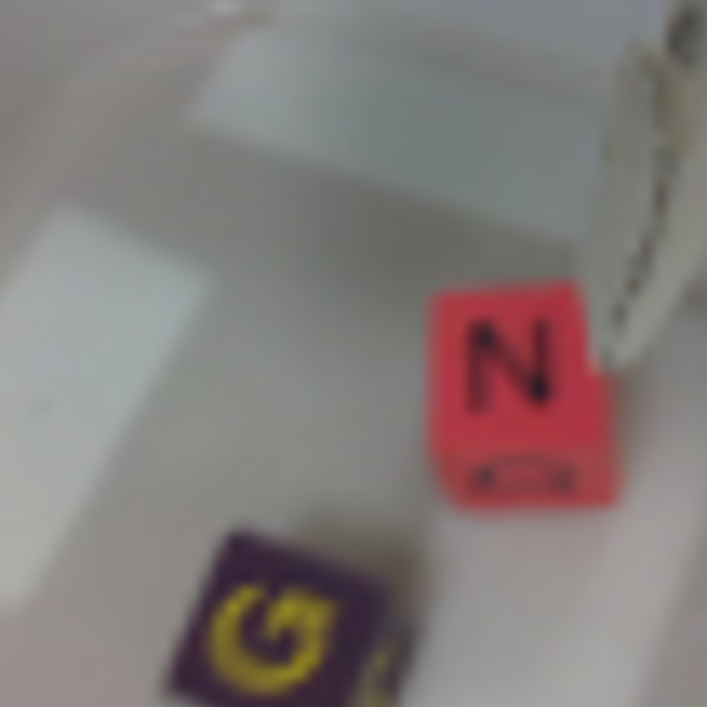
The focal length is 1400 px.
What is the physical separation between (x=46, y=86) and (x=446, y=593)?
162mm

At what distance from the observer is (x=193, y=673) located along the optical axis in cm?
25.4

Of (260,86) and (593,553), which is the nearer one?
(593,553)

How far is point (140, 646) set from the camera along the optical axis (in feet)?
0.952

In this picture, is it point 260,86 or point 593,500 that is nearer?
point 593,500

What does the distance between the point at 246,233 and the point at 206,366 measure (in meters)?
0.034

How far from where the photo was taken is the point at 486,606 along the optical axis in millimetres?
281

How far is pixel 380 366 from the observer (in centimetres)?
30.5

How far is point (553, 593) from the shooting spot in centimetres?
28.0

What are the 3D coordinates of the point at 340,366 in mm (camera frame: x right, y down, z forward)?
(-3, 3, 307)

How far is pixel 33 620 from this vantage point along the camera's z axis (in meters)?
0.297

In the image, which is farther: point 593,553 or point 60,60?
point 60,60

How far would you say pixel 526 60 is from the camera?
32.6 centimetres

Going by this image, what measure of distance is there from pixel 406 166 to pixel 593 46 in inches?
1.98

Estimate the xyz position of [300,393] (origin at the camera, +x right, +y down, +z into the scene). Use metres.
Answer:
(-0.012, 0.009, 0.306)

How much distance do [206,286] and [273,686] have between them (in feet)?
0.346

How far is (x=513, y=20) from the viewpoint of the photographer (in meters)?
0.323

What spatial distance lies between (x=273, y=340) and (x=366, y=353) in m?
0.022

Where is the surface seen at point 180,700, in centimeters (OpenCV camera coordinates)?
(-3.1, 6.2, 25.4)

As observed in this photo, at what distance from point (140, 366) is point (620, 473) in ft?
0.359

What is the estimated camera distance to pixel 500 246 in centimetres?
31.2
